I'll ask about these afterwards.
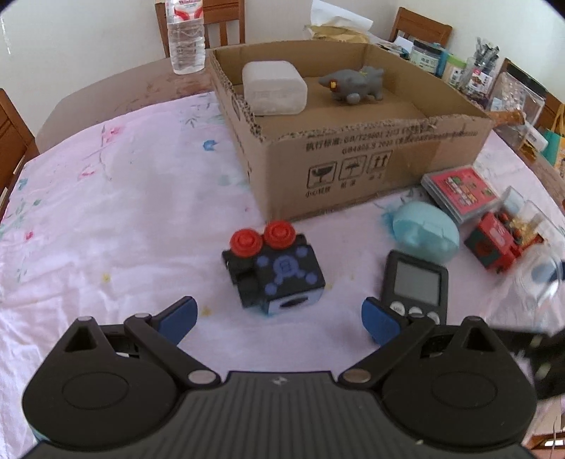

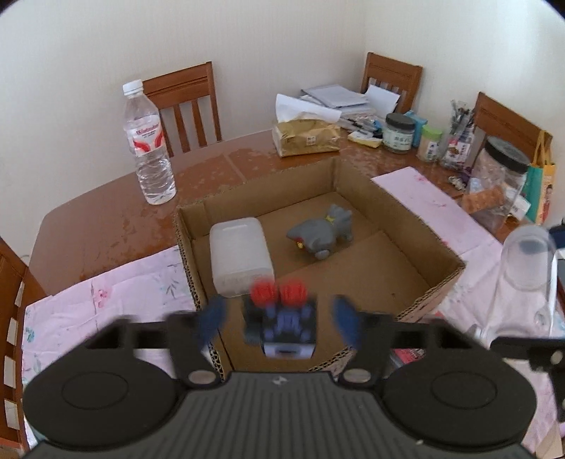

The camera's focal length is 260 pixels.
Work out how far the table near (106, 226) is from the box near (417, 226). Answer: 19.3 in.
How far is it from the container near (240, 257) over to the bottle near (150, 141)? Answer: 10.0 in.
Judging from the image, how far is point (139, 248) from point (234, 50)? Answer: 41.3 in.
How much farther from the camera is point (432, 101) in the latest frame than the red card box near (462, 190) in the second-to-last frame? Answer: 31.7 in.
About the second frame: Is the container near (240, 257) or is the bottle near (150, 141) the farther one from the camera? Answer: The bottle.
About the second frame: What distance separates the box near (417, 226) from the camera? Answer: 10.7 in.
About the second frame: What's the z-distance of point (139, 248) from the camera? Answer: 14.3 in.
